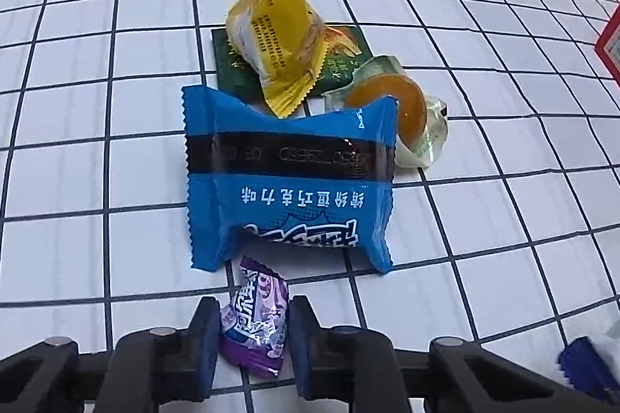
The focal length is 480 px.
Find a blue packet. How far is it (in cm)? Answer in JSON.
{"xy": [312, 182], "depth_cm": 16.1}
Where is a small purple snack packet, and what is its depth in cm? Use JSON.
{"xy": [252, 341], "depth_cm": 14.6}
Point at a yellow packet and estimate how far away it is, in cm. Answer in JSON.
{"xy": [277, 34], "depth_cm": 19.4}
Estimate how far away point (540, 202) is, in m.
0.211
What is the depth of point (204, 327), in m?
0.114
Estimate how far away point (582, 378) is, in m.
0.107
